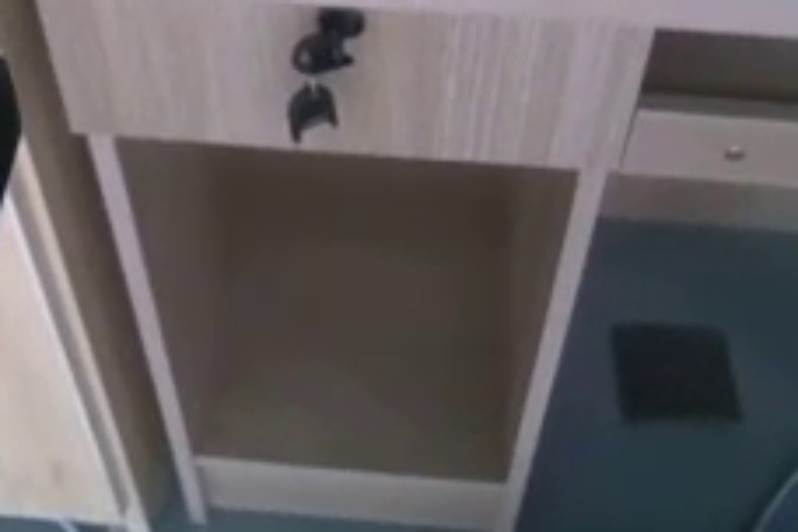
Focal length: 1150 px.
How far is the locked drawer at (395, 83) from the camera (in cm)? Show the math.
Real span ~ 28.9 cm
Endpoints: (53, 61), (633, 99)
Span in the image = sqrt((633 - 53)**2 + (99 - 61)**2) = 581 px
Distance from the camera = focal length * real span / span in the image = 1150 * 28.9 / 581 = 57.2 cm
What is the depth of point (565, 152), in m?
0.599
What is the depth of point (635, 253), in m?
1.222
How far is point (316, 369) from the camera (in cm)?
101.9
